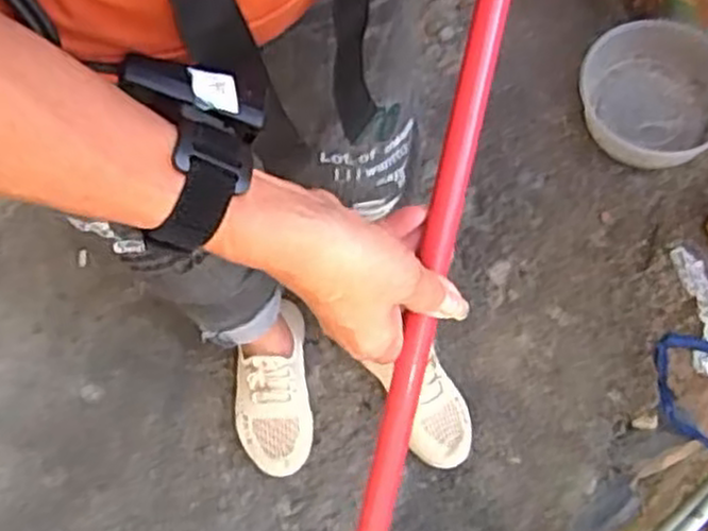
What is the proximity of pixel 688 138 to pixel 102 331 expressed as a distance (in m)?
0.938

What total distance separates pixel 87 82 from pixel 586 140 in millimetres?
1055

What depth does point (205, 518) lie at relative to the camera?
42.84 inches

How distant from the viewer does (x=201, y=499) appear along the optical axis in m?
1.098

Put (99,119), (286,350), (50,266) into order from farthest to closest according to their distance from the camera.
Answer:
1. (50,266)
2. (286,350)
3. (99,119)

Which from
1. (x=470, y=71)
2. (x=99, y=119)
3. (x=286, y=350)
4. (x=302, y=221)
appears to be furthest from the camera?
(x=286, y=350)

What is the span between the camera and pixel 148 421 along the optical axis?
3.727 feet

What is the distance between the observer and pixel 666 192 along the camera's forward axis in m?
1.221

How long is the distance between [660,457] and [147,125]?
997 millimetres

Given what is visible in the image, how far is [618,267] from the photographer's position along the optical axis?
117.8 centimetres

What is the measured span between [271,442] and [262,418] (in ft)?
0.111

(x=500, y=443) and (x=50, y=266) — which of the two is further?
(x=50, y=266)

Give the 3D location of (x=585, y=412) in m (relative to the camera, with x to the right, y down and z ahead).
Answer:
(0.327, 0.208, 1.115)

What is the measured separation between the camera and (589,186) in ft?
4.085

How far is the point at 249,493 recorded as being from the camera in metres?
1.100

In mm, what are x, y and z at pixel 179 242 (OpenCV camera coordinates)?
(-78, -10, 377)

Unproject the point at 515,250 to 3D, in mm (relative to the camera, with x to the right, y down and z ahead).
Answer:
(248, -24, 1235)

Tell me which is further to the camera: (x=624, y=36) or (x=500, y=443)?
(x=624, y=36)

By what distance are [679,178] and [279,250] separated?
1.016 m

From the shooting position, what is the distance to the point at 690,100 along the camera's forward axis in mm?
1284

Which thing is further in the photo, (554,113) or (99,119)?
(554,113)

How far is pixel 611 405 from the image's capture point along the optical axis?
1112mm

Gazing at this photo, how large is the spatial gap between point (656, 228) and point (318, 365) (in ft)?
1.794
